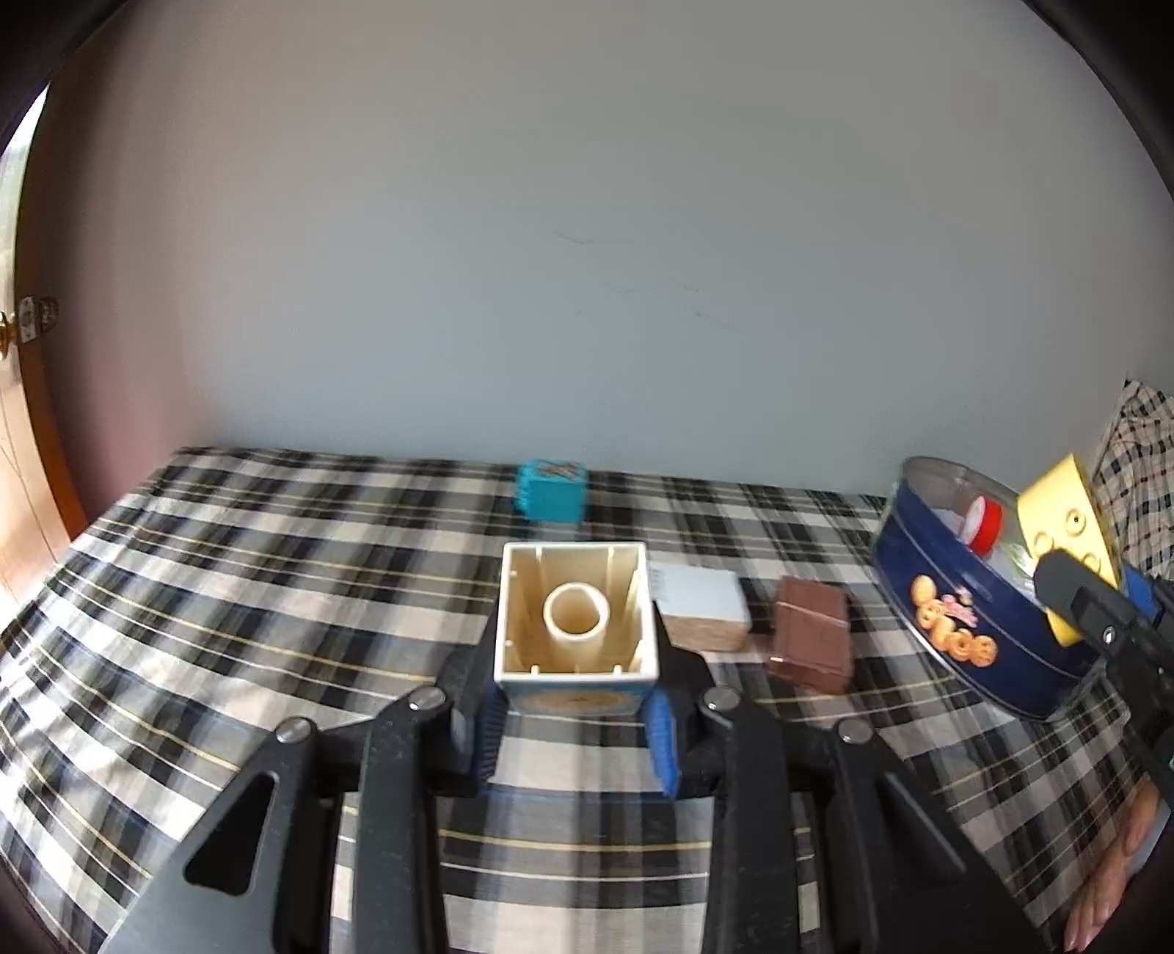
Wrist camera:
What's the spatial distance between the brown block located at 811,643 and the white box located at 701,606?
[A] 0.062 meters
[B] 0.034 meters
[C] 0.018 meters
[A]
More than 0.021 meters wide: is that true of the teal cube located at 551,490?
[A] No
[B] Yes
[B]
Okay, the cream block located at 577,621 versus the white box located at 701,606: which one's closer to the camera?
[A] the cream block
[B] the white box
[A]
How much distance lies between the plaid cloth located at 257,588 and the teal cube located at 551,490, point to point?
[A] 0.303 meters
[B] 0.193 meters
[B]
